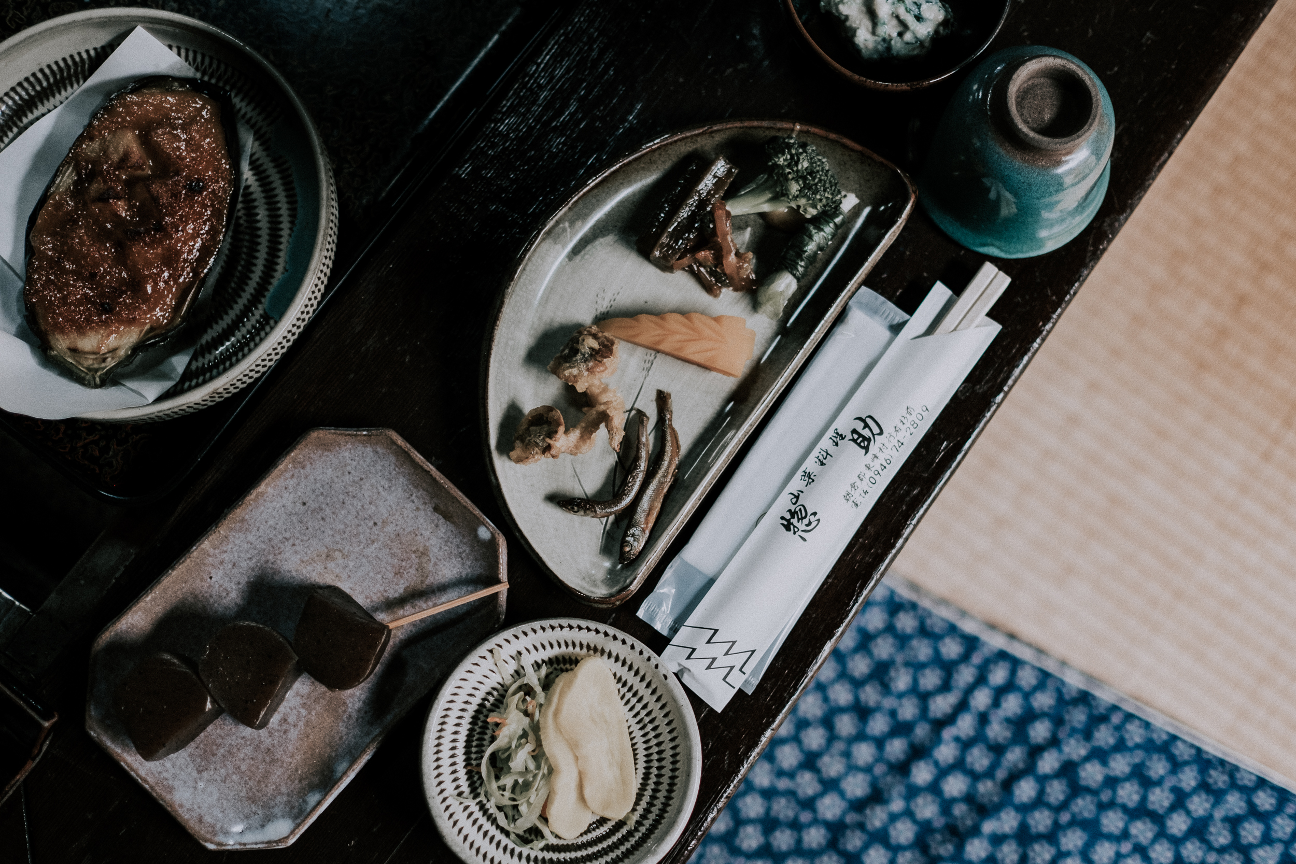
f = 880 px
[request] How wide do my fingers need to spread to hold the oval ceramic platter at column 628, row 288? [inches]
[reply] Approximately 4.5 in
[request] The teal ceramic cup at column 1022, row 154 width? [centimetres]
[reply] Approximately 7.9 cm
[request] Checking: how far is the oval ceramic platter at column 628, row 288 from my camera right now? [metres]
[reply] Approximately 0.356 m
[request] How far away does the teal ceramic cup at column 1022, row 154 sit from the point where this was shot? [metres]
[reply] Approximately 0.314 m
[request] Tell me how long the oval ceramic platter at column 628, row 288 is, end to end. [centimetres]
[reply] Approximately 20.0 cm
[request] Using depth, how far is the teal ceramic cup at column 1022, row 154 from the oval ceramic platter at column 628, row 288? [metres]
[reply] Approximately 0.154 m
